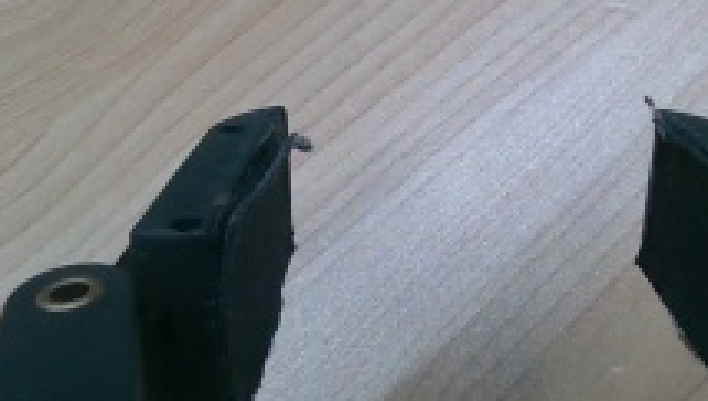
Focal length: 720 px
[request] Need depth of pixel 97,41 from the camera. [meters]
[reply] It's 0.191 m away.
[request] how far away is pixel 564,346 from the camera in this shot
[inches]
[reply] I'd say 5.1 in.
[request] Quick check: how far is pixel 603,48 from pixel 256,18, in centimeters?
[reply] I'd say 8.7 cm.
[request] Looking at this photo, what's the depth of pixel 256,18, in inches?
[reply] 7.2 in, roughly.
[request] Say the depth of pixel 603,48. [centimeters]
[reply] 15.7 cm or so.
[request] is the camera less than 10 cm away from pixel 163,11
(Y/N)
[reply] N
